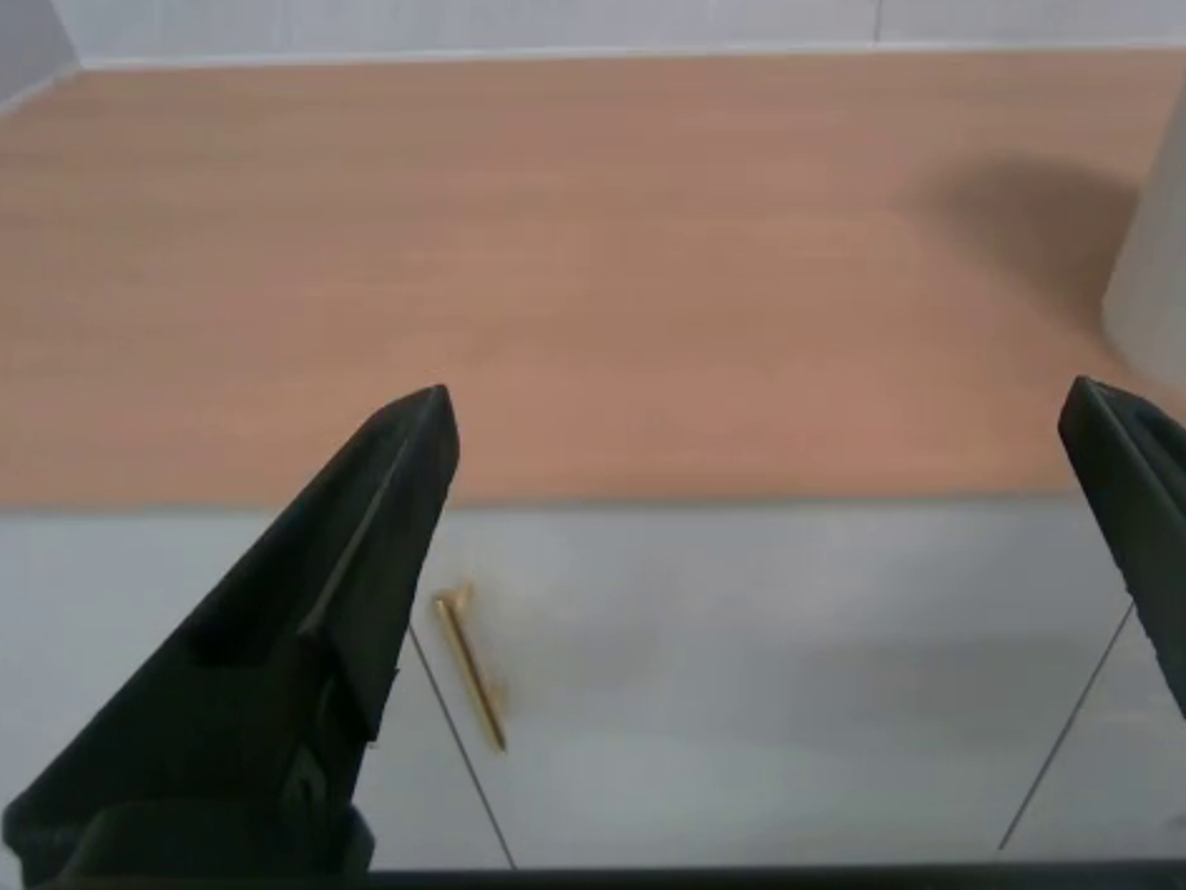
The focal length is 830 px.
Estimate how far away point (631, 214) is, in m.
0.54
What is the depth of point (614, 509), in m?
0.36
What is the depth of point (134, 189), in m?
0.58
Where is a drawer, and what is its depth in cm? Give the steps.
Pixel: (792, 672)
Endpoints: (439, 691), (1087, 678)
Size in pixels = √((1087 - 439)² + (691 - 678)²) = 648 px
True size ≈ 39.9 cm
Depth = focal length × true size / size in pixels = 830 × 39.9 / 648 = 51.1 cm
